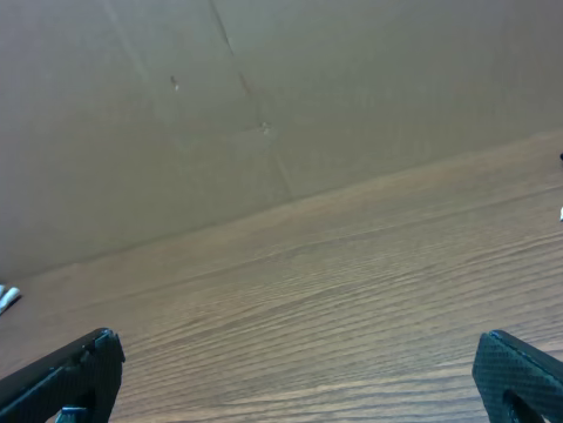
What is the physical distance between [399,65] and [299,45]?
0.467 feet

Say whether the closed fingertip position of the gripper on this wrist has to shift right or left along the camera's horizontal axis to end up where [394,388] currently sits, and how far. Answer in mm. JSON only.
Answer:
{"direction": "right", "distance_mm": 80}

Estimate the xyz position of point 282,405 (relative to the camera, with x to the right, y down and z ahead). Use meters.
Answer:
(0.001, 0.154, 0.302)

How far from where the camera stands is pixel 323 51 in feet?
1.73

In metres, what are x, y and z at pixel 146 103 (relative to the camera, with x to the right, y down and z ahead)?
(-0.208, -0.165, 0.593)

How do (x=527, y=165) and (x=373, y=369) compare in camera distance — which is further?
(x=527, y=165)

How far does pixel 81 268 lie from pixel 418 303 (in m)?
0.63

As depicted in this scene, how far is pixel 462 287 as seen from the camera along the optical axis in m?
0.34

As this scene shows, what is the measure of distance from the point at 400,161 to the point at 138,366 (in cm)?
45.4

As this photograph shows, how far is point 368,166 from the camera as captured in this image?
0.60 m

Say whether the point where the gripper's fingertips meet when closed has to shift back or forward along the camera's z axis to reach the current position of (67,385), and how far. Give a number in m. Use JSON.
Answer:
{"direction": "back", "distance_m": 0.020}

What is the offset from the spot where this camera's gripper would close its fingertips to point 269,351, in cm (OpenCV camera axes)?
(-1.5, 9.8, 26.5)

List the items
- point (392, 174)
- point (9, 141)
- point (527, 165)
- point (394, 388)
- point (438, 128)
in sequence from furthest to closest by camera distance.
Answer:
point (9, 141)
point (392, 174)
point (438, 128)
point (527, 165)
point (394, 388)

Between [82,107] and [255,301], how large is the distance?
0.42 metres

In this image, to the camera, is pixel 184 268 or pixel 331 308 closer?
pixel 331 308

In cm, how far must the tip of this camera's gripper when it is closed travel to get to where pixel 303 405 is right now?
23.2

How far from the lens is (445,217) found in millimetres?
445

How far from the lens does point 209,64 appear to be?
554 millimetres

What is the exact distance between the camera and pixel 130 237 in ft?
2.37

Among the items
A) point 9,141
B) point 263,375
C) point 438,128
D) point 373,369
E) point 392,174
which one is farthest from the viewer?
point 9,141

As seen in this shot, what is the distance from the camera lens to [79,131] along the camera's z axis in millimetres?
627

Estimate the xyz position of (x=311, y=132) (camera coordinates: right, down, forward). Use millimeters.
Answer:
(47, -122, 586)

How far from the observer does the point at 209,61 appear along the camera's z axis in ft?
1.81

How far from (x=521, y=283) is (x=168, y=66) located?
523mm

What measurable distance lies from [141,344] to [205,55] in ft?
1.29

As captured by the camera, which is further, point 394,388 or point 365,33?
point 365,33

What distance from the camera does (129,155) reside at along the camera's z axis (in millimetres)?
639
